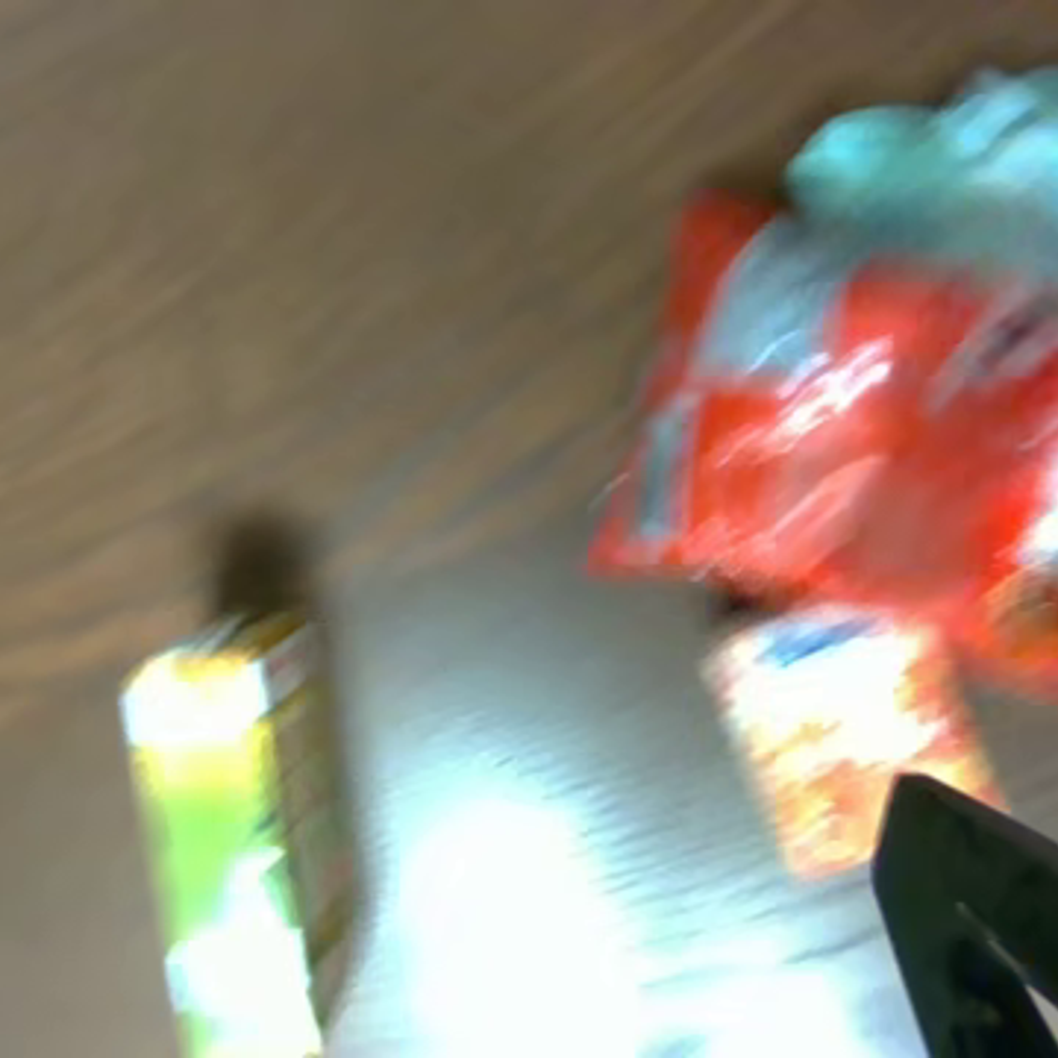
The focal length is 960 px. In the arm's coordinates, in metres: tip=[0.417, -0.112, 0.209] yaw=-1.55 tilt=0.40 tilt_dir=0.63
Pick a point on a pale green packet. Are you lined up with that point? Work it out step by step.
Pale green packet: pixel (1035, 186)
Spot straight below the gripper: (552, 564)
Offset right in the picture: about 0.122 m
Offset up in the picture: about 0.106 m
Picture right, in the arm's axes = (cos(yaw), sin(yaw)) = (cos(-1.55), sin(-1.55)) = (0.021, -1.000)
Picture up, in the arm's axes = (-sin(yaw), cos(yaw)) = (1.000, 0.021)
Move = offset right * picture right + offset up * picture up = 0.122 * (0.021, -1.000) + 0.106 * (1.000, 0.021) = (0.109, -0.120) m
Target = tip + move = (0.417, -0.112) + (0.109, -0.120) = (0.526, -0.232) m
Distance to move = sqrt(0.109^2 + (-0.120)^2) = 0.162 m
Lined up (within 0.02 m)? 0.162 >= 0.02, so no
